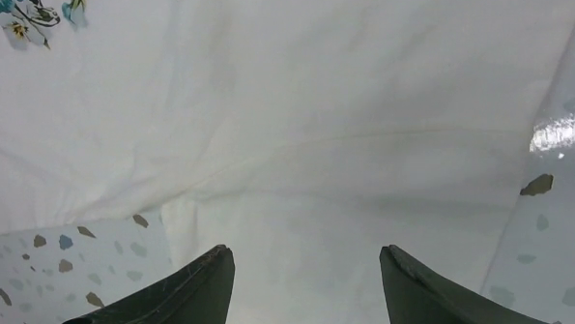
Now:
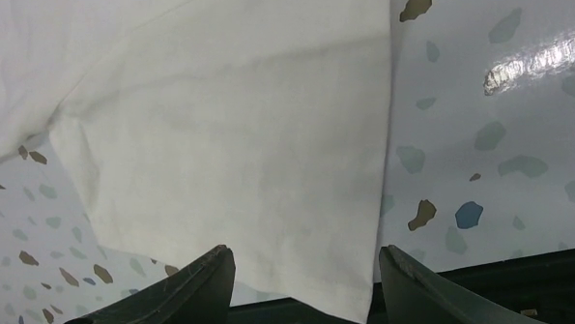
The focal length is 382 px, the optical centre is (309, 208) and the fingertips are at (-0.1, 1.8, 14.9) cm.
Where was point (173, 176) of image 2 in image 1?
[273, 266]
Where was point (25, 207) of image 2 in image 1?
[110, 257]
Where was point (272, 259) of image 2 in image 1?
out of view
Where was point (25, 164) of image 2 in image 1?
[125, 223]
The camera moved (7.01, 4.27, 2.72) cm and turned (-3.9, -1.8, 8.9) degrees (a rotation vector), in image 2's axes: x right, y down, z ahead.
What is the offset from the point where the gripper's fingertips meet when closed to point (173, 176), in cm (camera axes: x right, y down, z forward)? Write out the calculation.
Match in image 1: (273, 266)
Lens distortion: small
Without the rotation = (273, 266) rotated by (3.9, 1.8, -8.9) degrees = (293, 244)
Disparity in x = 293 - 173 = 120 px
Pixels from centre = 293 - 309 = -16 px
Depth = (focal length * move right - pixels from centre * move ahead) / disparity = (382 * 7.01 - (-16) * 2.72) / 120 = (2677.82 - (-43.52)) / 120 = 2721.34 / 120 = 22.7 cm
Right of the camera = (x - centre x) * depth / focal length = (173 - 309) * 22.7 / 382 = -8.1 cm
Down from the camera = (y - centre y) * depth / focal length = (176 - 208) * 22.7 / 382 = -1.9 cm
From the fingertips = (right, down, depth) - fingertips = (-8.1, -1.9, 22.7) - (-0.1, 1.8, 14.9) = (-8.0, -3.7, 7.8) cm
Would closing now pinch that exact spot? no
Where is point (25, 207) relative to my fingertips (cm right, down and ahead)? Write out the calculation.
Match in image 1: (110, 257)
Lens distortion: small
Without the rotation = (110, 257) rotated by (3.9, 1.8, -8.9) degrees = (134, 259)
Disparity in x = 134 - 25 = 109 px
Pixels from centre = 134 - 309 = -175 px
Depth = (focal length * move right - pixels from centre * move ahead) / disparity = (382 * 7.01 - (-175) * 2.72) / 109 = (2677.82 - (-476)) / 109 = 3153.82 / 109 = 28.9 cm
Right of the camera: about -21.8 cm
Down from the camera: about -0.1 cm
From the fingertips = (right, down, depth) - fingertips = (-21.8, -0.1, 28.9) - (-0.1, 1.8, 14.9) = (-21.7, -1.9, 14.0) cm
Would closing now pinch that exact spot? no
